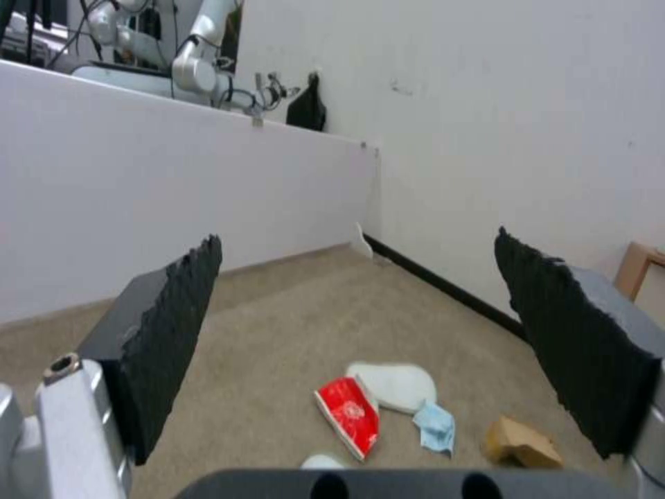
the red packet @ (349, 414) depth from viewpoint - 75 cm
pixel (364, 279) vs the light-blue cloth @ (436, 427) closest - the light-blue cloth @ (436, 427)
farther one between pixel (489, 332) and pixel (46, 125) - pixel (489, 332)
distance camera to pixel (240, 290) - 111 cm
